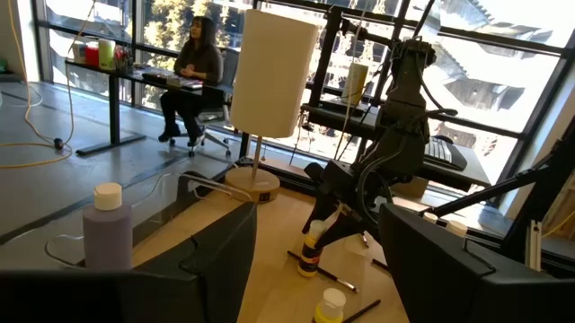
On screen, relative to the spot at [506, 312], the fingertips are higher.
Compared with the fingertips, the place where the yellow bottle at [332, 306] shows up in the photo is lower.
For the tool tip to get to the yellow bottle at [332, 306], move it 1.5 inches right, 8.2 inches down and 6.2 inches forward.
